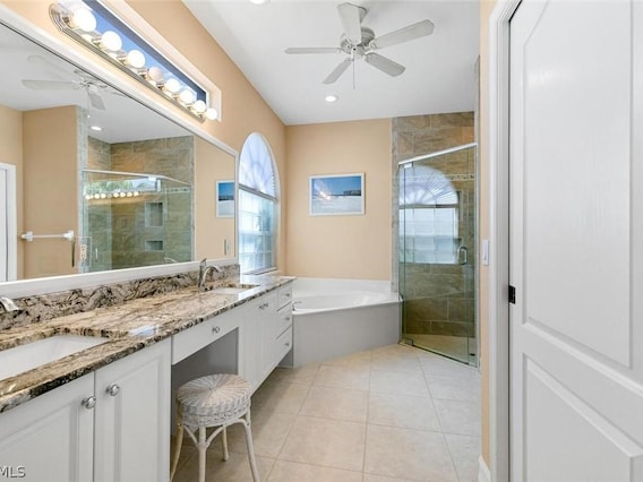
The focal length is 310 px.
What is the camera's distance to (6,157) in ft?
3.61

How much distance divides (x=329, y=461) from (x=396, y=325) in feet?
7.04

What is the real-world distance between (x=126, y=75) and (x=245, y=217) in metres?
1.92

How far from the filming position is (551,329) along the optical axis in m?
1.01

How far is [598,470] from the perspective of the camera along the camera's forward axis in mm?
808

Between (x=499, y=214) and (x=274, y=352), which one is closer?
(x=499, y=214)

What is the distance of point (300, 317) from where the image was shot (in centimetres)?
296

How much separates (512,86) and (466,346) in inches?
107

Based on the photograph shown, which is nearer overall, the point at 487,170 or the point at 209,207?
the point at 487,170

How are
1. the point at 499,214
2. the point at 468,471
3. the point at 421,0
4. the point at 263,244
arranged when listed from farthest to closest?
the point at 263,244
the point at 421,0
the point at 468,471
the point at 499,214

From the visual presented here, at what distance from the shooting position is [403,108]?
3.96m

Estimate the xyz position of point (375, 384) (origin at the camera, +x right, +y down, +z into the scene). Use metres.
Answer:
(0.43, 1.18, 2.59)

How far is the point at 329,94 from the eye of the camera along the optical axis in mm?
3529

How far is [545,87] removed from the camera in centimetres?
104

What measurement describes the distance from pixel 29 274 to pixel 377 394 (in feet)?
7.44

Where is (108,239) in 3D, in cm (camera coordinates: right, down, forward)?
(-111, -1, 156)

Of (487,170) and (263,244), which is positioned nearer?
(487,170)

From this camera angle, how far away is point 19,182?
1143mm

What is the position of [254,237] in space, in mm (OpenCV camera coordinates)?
(-821, -45, 3713)

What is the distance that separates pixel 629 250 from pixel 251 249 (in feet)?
10.8

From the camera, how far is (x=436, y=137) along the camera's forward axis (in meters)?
4.20

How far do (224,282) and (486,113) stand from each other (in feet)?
6.69

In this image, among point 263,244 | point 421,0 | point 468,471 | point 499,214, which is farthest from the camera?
point 263,244
